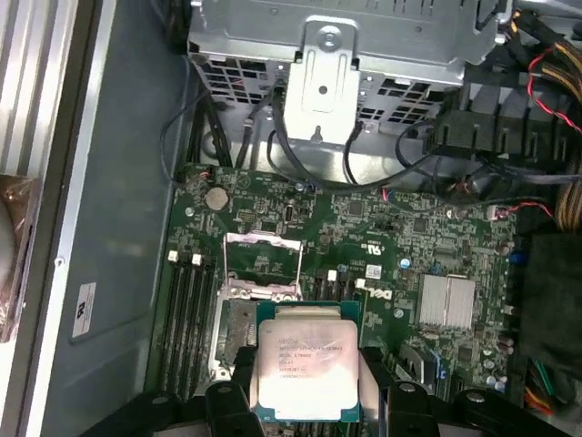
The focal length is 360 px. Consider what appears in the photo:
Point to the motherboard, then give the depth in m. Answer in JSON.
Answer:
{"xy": [401, 228], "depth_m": 0.317}

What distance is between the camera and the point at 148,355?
31.5 centimetres

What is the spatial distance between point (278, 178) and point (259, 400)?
0.660 feet

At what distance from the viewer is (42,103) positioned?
354 mm

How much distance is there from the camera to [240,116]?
1.134 feet

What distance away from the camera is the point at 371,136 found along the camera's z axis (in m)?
0.338

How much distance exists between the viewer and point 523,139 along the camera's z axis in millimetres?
248

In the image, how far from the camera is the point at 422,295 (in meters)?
0.304

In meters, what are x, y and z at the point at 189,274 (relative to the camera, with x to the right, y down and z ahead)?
(-0.087, 0.045, 0.315)

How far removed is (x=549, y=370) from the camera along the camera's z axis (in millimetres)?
270

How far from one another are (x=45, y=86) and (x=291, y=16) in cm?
26.7

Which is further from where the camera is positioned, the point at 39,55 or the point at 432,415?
the point at 39,55

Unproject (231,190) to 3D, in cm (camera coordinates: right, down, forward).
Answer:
(-5.1, -2.8, 32.3)

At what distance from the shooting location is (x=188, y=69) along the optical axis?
1.049 feet

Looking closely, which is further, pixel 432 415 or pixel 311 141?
pixel 311 141

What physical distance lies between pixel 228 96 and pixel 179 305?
190mm

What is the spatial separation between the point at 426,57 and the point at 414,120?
0.080 m

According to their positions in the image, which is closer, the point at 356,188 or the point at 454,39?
the point at 454,39
